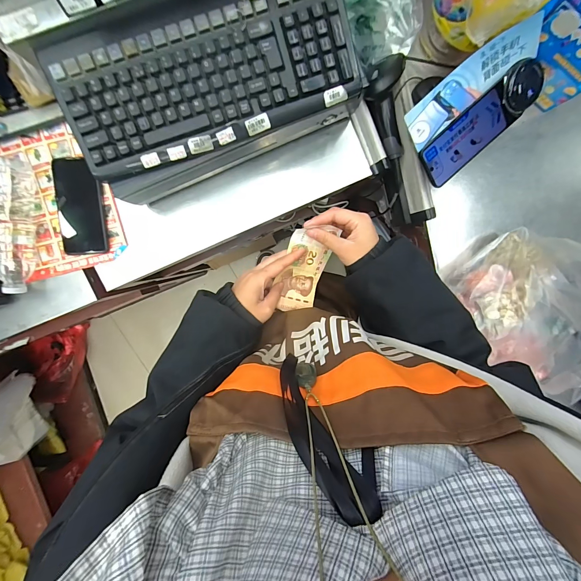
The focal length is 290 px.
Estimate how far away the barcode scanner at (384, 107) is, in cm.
50.0
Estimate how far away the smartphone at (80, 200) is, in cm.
52.4
